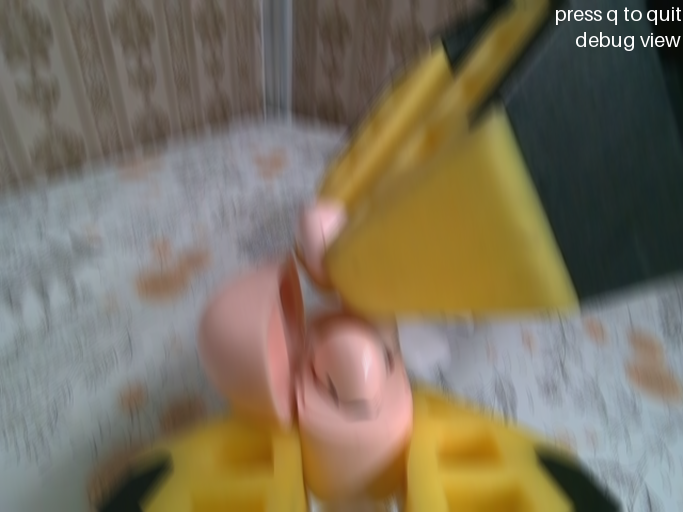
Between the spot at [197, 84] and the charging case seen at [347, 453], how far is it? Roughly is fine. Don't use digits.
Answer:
Seventy-two centimetres.
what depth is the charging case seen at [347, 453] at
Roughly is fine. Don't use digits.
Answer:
Seven centimetres.
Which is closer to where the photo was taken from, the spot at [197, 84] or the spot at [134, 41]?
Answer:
The spot at [134, 41].
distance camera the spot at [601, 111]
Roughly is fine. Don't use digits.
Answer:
Six centimetres.
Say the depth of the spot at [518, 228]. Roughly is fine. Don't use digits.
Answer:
Six centimetres.
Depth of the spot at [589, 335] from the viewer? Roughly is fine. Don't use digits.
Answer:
Thirty-five centimetres.
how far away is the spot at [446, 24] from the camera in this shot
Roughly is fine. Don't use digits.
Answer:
Sixty-three centimetres.
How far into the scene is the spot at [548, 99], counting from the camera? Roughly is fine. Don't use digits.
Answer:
Six centimetres.
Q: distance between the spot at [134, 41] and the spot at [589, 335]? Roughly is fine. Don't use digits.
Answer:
Sixty-five centimetres.
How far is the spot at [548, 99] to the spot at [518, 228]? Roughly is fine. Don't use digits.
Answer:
Two centimetres.
